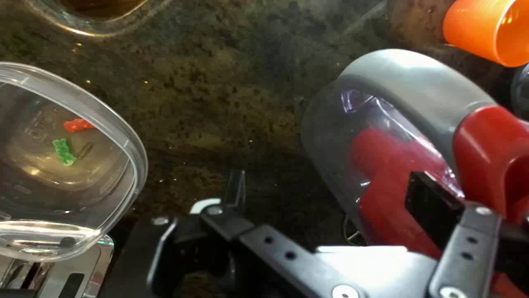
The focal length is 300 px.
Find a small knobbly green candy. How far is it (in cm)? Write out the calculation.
Position in the image: (63, 152)
Endpoints: (57, 139), (70, 165)
Span in pixels = sqrt((70 - 57)**2 + (165 - 139)**2) = 29 px
True span ~ 2.9 cm
Distance = focal length * true span / span in pixels = 300 * 2.9 / 29 = 30.0 cm
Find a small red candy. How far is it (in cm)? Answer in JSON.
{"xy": [78, 125], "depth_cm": 30.9}
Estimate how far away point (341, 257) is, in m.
0.091
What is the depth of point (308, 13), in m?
0.323
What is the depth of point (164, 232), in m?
0.101
